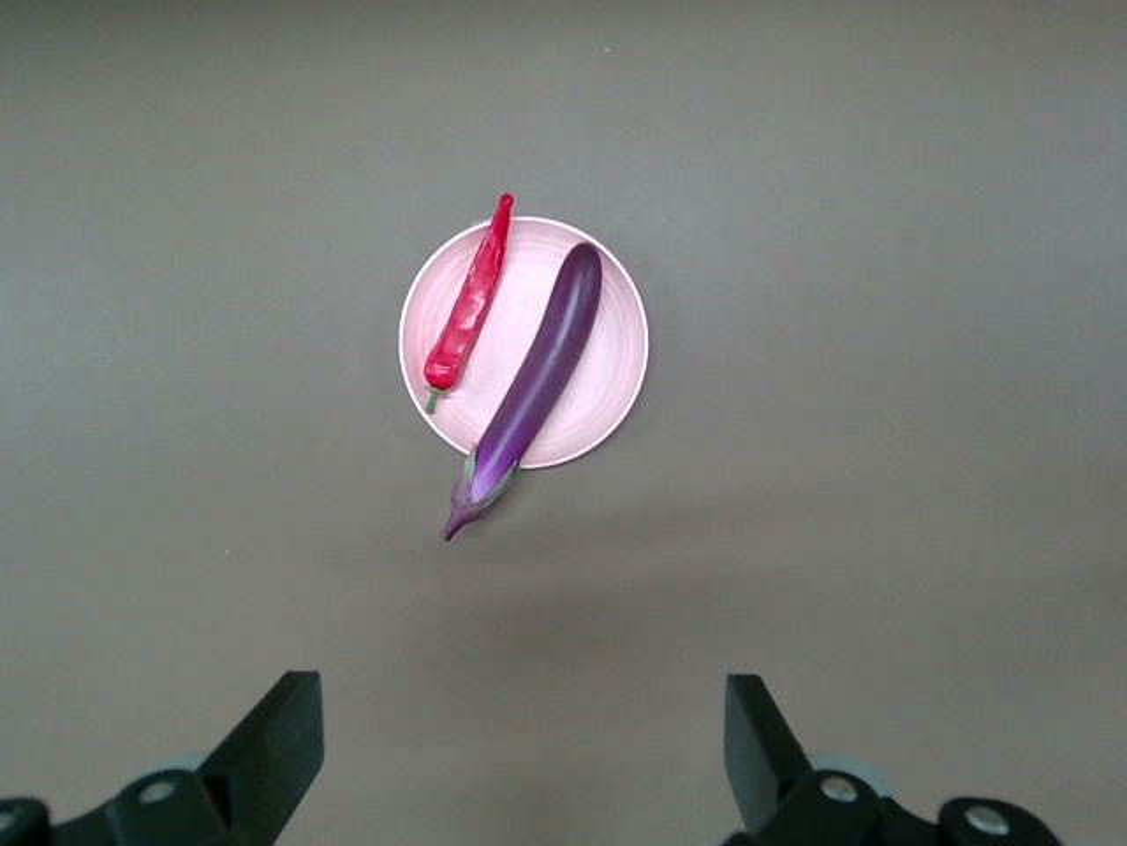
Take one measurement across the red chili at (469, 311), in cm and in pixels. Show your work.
Real size: about 15.7 cm
Opposite edges: (426, 407), (508, 226)
Size in pixels = sqrt((508 - 426)^2 + (407 - 226)^2) = 199 px
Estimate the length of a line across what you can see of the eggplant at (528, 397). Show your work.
Real size: about 23.4 cm
Opposite edges: (467, 524), (598, 255)
Size in pixels = sqrt((598 - 467)^2 + (524 - 255)^2) = 299 px
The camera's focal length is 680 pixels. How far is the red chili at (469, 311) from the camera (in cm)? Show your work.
Distance from the camera = focal length * real size / size in pixels = 680 * 15.7 / 199 = 53.6 cm
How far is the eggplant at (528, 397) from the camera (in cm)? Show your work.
Distance from the camera = focal length * real size / size in pixels = 680 * 23.4 / 299 = 53.2 cm
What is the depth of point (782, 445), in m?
0.567
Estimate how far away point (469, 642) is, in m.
0.590
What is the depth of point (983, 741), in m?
0.587
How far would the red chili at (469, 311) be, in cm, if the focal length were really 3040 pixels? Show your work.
Distance from the camera = focal length * real size / size in pixels = 3040 * 15.7 / 199 = 239.8 cm
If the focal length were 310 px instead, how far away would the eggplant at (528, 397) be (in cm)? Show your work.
Distance from the camera = focal length * real size / size in pixels = 310 * 23.4 / 299 = 24.3 cm
